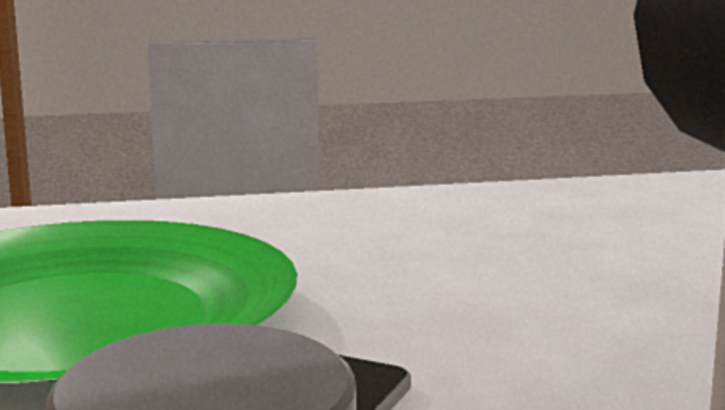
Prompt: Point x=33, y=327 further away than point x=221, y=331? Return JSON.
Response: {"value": true}

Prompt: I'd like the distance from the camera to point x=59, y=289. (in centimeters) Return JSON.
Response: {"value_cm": 58.4}

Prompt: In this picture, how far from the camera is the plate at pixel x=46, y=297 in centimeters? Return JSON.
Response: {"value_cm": 57.1}

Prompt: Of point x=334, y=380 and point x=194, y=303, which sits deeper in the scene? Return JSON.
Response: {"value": "point x=194, y=303"}

